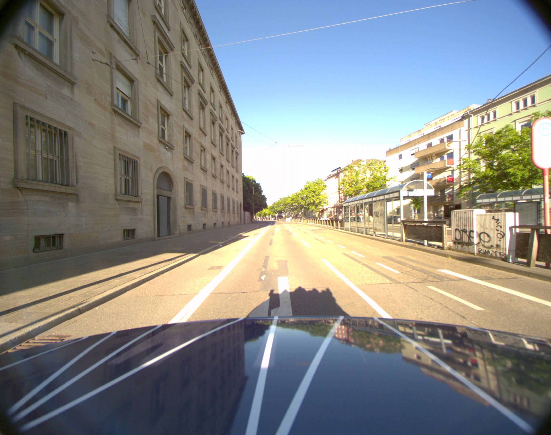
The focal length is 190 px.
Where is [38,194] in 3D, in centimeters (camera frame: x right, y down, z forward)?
(-736, -77, 598)

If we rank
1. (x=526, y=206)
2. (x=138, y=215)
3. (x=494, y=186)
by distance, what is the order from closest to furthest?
(x=138, y=215), (x=526, y=206), (x=494, y=186)

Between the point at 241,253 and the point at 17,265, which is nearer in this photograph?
the point at 17,265

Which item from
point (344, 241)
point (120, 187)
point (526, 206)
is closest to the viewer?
point (120, 187)

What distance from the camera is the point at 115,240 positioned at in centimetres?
885

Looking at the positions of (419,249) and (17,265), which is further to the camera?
(419,249)

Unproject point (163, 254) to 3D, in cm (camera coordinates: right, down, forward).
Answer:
(-506, 155, 863)

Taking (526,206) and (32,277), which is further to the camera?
(526,206)

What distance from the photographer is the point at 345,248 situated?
9.70 metres

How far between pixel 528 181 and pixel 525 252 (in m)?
27.0

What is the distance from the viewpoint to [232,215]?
3190cm

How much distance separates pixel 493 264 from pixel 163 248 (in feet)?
41.7

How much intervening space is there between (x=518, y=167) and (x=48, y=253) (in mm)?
33234

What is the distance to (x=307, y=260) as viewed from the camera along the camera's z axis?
7.31 metres

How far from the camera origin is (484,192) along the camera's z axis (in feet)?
81.4

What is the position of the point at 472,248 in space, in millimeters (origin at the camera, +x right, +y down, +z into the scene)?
(6185, 909, 6108)

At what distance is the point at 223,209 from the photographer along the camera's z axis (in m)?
26.1

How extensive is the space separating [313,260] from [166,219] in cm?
1090

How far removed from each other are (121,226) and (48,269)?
3556mm

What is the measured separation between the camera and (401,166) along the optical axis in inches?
1552

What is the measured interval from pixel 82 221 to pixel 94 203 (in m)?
0.89

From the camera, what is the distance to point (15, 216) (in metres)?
5.51

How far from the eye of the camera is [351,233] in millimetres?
15840
